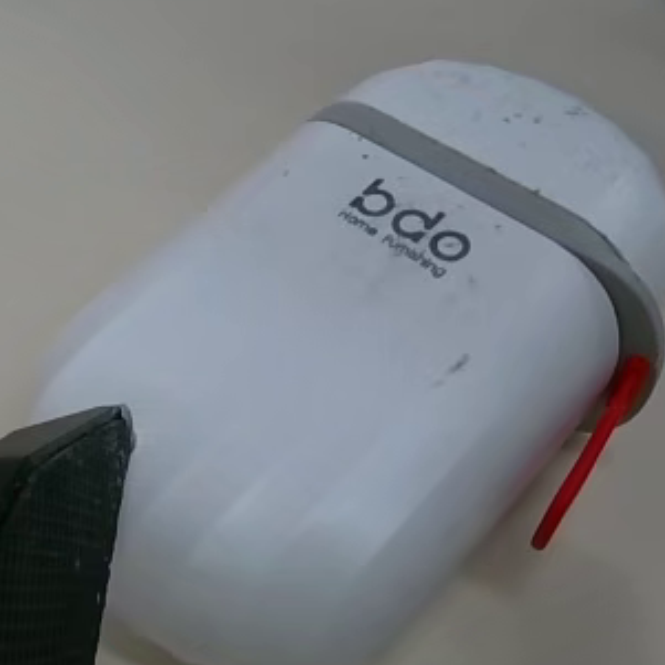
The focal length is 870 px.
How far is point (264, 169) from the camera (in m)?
0.136
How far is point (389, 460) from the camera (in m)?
0.104
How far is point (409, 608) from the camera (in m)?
0.105
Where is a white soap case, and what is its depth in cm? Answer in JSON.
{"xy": [356, 356], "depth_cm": 11.2}
